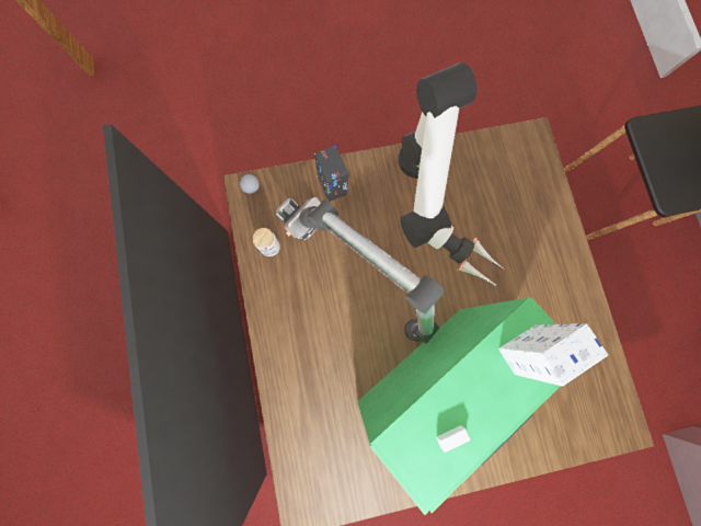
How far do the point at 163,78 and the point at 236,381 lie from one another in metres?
1.658

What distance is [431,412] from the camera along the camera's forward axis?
0.739 metres

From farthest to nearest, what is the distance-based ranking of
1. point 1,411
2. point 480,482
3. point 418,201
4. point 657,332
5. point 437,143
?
point 657,332 → point 1,411 → point 480,482 → point 418,201 → point 437,143

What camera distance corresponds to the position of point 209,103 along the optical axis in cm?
201.8

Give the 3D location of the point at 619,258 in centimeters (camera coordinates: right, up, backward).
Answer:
(139.3, 2.6, -194.9)

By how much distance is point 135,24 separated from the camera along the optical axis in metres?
2.085

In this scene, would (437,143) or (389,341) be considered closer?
(437,143)

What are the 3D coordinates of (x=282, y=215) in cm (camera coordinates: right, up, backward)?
(-20.3, 14.1, -111.5)

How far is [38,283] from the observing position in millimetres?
1818

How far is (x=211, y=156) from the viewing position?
1966mm

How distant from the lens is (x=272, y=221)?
1.253 metres

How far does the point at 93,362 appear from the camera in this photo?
176.4 cm

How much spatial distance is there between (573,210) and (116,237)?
138.3cm

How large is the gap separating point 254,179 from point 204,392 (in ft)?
2.262

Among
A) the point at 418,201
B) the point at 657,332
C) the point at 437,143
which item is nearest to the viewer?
the point at 437,143

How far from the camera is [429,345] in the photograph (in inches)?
42.92

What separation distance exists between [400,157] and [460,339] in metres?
0.663

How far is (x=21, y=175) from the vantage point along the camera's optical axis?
75.16 inches

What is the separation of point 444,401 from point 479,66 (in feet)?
6.634

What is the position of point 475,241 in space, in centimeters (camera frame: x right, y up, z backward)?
(37.2, 6.3, -111.5)

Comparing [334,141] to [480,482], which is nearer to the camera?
[480,482]

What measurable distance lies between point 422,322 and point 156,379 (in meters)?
0.640

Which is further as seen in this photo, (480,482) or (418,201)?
(480,482)
